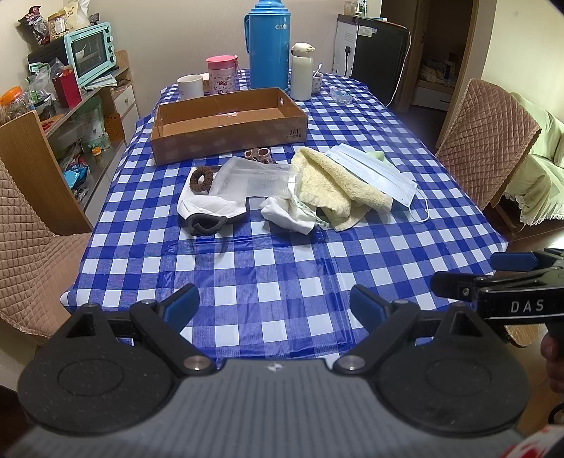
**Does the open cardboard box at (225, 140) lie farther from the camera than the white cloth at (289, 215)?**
yes

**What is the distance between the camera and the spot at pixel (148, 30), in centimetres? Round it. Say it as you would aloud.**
one hundred five centimetres

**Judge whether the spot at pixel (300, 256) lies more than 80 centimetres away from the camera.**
no

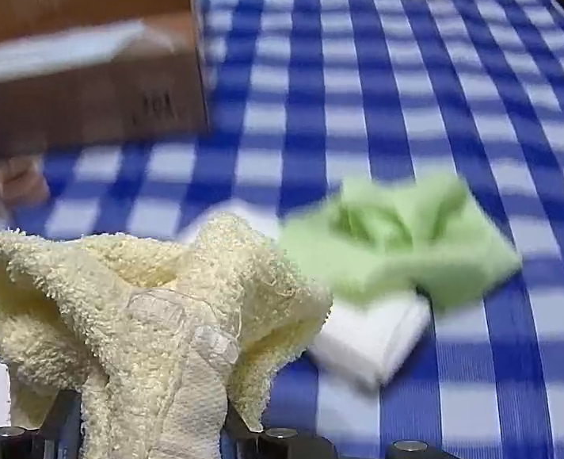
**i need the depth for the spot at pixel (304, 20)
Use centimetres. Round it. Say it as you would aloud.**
fifty-three centimetres

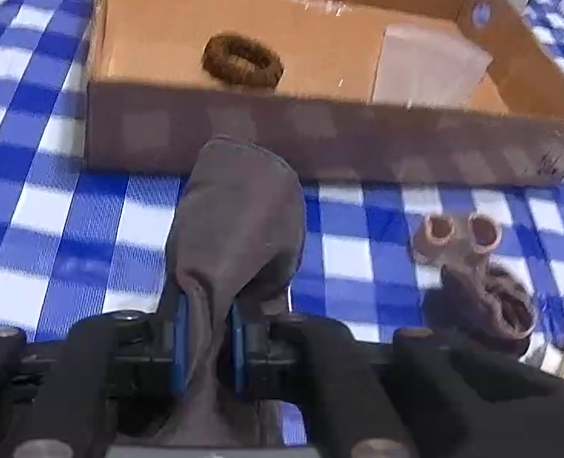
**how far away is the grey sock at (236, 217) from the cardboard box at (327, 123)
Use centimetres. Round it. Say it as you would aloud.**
sixteen centimetres

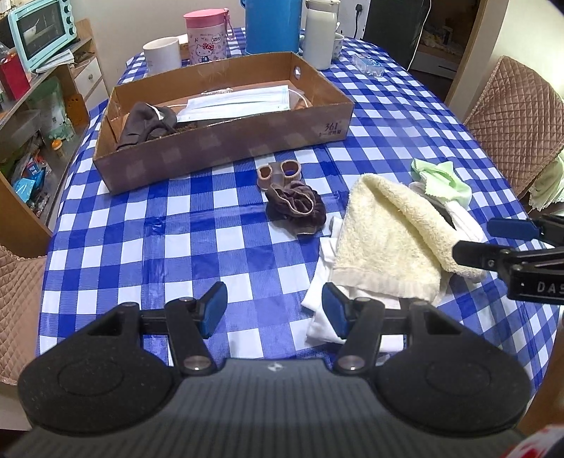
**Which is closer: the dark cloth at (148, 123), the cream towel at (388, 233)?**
the cream towel

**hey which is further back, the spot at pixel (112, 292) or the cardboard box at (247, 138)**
the cardboard box at (247, 138)

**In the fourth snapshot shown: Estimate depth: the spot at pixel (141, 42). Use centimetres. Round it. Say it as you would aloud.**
ninety-three centimetres

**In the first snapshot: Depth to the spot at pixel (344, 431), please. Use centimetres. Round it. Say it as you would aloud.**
four centimetres

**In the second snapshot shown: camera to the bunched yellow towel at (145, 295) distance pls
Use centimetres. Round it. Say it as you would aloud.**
twelve centimetres

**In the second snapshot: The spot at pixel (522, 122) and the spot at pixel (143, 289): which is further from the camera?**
the spot at pixel (522, 122)

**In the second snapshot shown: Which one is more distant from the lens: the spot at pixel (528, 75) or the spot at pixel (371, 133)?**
the spot at pixel (528, 75)

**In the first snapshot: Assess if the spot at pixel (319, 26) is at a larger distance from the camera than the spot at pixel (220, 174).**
yes

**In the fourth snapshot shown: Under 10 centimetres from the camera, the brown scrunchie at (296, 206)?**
no

